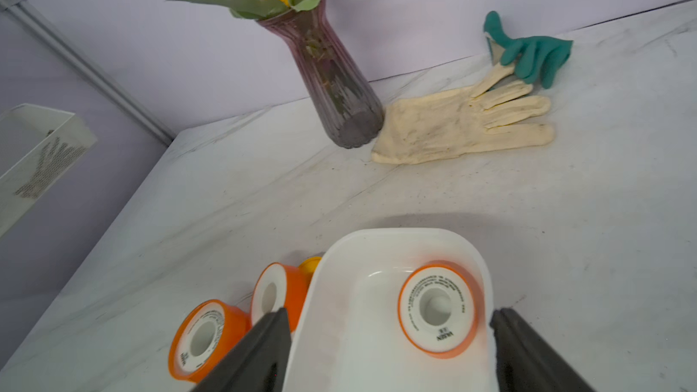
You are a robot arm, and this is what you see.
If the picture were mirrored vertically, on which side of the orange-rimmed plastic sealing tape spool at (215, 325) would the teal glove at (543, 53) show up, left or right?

right

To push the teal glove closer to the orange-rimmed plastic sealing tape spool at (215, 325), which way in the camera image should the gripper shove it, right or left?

left

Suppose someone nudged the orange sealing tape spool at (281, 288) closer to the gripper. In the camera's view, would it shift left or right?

right

